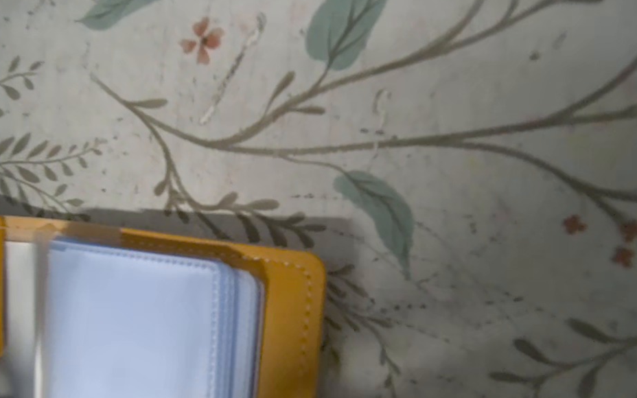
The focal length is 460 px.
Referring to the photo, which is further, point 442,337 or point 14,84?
point 14,84

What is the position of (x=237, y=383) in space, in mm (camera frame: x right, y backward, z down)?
(-20, -107, 43)

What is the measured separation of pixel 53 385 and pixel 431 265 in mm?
106

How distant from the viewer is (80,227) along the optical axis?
12.7 centimetres

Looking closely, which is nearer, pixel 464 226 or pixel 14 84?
pixel 464 226

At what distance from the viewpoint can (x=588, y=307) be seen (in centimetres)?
10.6

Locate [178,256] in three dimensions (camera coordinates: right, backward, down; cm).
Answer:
(-3.7, -11.5, 1.4)

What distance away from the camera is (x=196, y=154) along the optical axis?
12.3 cm

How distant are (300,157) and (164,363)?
6.0 cm

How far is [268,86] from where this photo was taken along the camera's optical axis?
0.12 meters

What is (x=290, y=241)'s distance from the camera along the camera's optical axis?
0.387ft

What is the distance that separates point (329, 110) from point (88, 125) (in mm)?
70

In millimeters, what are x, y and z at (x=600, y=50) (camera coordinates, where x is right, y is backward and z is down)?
(55, -108, -27)

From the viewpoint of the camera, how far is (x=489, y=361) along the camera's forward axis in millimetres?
109

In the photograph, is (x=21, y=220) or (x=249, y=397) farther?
(x=21, y=220)

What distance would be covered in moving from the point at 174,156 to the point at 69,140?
35mm

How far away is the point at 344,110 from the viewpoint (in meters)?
0.12

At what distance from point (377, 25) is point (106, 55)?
7.4 cm

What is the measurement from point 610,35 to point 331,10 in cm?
5.7

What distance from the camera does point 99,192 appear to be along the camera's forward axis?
0.423ft

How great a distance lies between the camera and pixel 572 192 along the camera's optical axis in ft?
0.35
